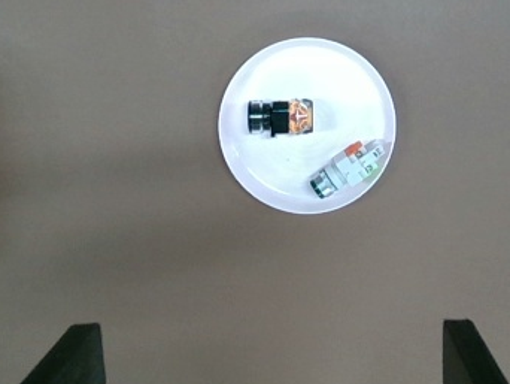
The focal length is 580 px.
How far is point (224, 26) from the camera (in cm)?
60.8
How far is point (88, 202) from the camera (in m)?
0.627
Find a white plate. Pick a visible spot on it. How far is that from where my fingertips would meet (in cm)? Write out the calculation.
Where the fingertips would meet: at (272, 332), depth ≈ 16.4 cm
White plate: at (304, 67), depth ≈ 60.9 cm
Ahead = object depth − fingertip depth = 60.9 − 16.4 = 44.5 cm
Right of the fingertips ≈ 0.5 cm
Down from the fingertips ≈ -11.6 cm
Straight-line distance = √(ahead² + right² + down²) = √(44.5² + 0.5² + (-11.6)²) = 46.0 cm
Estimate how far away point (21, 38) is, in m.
0.606
